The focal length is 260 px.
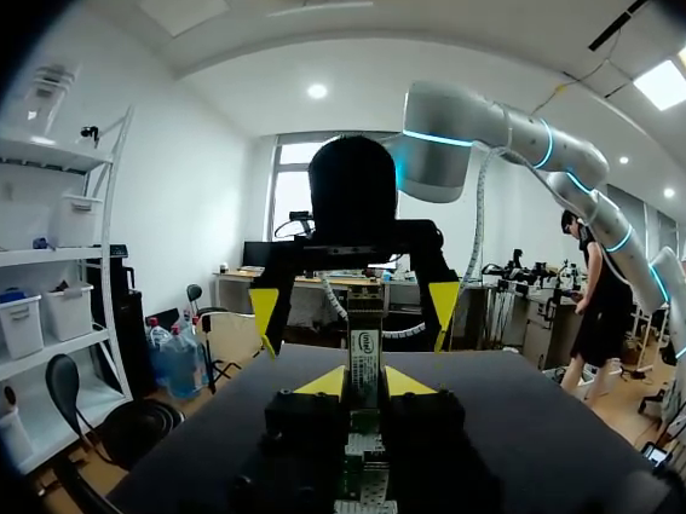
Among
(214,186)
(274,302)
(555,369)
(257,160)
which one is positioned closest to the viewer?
(274,302)

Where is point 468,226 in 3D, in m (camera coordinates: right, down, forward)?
(1.532, -0.391, 2.842)

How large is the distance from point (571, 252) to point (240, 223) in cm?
460.1

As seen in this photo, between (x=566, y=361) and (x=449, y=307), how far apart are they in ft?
7.178

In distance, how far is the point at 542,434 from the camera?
22.1cm

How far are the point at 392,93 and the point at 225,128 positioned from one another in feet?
6.356

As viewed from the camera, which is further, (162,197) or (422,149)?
(162,197)

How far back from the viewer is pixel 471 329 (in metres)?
2.626

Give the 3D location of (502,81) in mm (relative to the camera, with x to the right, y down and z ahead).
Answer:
(1325, -1567, 1487)

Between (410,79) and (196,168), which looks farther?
(196,168)

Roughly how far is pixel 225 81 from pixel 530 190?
380.8 cm

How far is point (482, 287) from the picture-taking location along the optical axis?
91.28 inches

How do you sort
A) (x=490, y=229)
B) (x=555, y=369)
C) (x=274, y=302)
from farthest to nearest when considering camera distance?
(x=490, y=229), (x=555, y=369), (x=274, y=302)

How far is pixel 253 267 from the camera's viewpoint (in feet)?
10.175

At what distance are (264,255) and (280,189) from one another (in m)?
0.964

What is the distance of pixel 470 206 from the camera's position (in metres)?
2.838

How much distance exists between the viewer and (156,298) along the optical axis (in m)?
1.808

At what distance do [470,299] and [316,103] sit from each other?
2799 millimetres

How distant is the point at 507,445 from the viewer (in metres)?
0.225

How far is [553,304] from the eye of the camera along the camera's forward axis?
1.304 meters

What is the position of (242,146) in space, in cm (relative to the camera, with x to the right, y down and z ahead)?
(-135.5, -147.4, 299.3)

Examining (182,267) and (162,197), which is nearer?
(162,197)

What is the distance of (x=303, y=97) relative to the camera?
2270 mm
